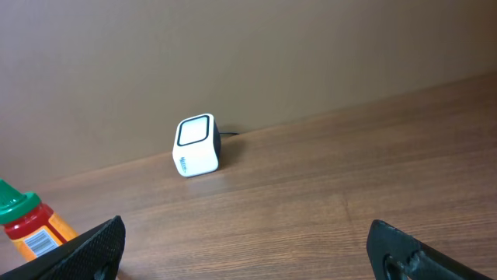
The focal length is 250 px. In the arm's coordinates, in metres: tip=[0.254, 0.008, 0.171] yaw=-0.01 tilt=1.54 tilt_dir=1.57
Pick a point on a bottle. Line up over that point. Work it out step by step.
Bottle: at (27, 225)
Where the gripper would land: below the picture
Gap right in the picture ≈ -0.269 m
Gap up in the picture ≈ 0.131 m
Picture right, in the arm's axes = (cos(yaw), sin(yaw)) = (cos(-0.01), sin(-0.01)) = (1.000, -0.010)
Picture up, in the arm's axes = (-sin(yaw), cos(yaw)) = (0.010, 1.000)
Move = gap right * picture right + gap up * picture up = -0.269 * (1.000, -0.010) + 0.131 * (0.010, 1.000) = (-0.268, 0.134) m
Target = tip + move = (0.254, 0.008) + (-0.268, 0.134) = (-0.014, 0.142) m
Distance to move = sqrt((-0.268)^2 + 0.134^2) = 0.300 m
Lined up to begin with (within 0.02 m)? 0.300 >= 0.02, so no
